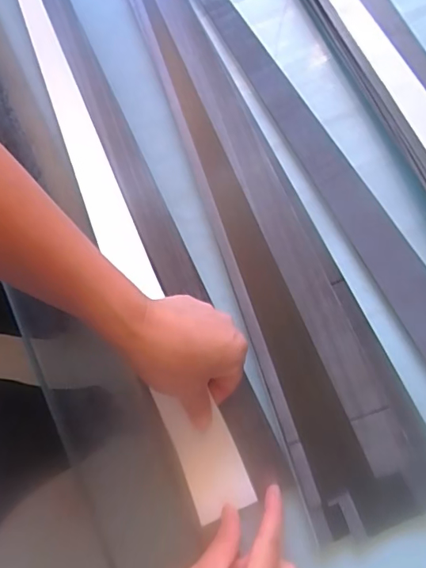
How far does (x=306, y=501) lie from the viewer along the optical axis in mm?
402

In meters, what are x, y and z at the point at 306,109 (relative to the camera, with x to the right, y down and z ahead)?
(0.096, -0.180, 0.466)

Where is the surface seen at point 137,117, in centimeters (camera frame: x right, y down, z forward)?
(-7.8, -17.2, 48.3)

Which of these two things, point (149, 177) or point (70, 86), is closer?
point (149, 177)

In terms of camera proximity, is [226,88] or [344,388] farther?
[226,88]

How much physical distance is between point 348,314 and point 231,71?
280 mm

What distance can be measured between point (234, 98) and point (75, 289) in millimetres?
275

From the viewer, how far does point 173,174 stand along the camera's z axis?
0.467m

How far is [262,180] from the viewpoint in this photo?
1.513 ft

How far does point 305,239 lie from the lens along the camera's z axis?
0.443 m

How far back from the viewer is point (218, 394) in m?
0.404

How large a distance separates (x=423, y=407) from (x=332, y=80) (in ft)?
1.109

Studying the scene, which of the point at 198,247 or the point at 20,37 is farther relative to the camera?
the point at 20,37

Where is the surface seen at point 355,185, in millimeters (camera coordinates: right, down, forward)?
(140, -96, 445)

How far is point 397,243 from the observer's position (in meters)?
0.434

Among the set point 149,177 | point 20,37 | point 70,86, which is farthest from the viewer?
point 70,86

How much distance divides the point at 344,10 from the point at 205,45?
0.522 feet

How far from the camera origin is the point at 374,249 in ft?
1.440

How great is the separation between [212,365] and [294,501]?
0.488 feet

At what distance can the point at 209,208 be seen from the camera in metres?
0.457

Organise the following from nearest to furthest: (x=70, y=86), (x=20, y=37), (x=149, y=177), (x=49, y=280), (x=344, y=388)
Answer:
(x=49, y=280), (x=344, y=388), (x=149, y=177), (x=20, y=37), (x=70, y=86)

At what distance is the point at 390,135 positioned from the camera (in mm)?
458

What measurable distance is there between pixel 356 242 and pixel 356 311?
2.69 inches
